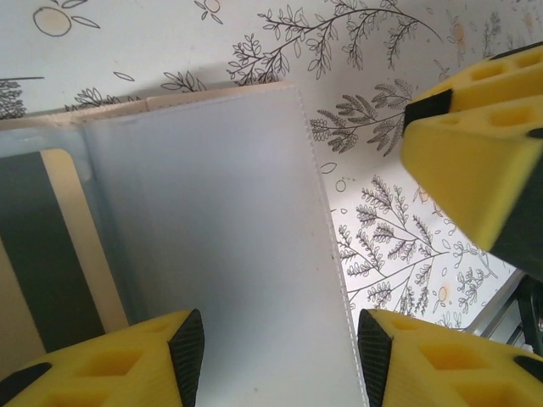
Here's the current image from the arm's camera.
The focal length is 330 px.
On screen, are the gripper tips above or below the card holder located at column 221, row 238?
below
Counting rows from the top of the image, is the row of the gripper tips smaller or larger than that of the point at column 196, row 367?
smaller
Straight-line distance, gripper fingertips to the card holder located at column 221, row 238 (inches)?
1.4
